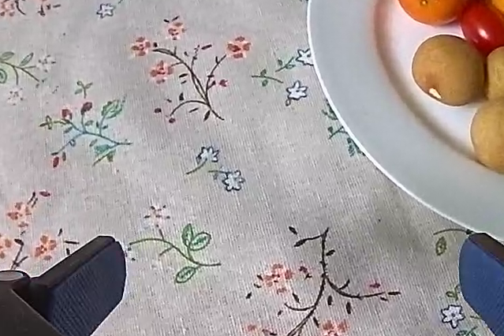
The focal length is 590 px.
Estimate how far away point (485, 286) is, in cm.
12.2
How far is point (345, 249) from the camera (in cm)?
21.0
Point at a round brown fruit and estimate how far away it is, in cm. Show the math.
Location: (448, 67)
Edges: (411, 70), (484, 70)
Size in pixels = 484 - 411 = 73 px
Actual size: about 2.9 cm
Depth = focal length * actual size / size in pixels = 590 * 2.9 / 73 = 23.4 cm
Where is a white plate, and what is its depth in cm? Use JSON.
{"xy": [364, 42], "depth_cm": 24.8}
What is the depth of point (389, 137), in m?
0.222
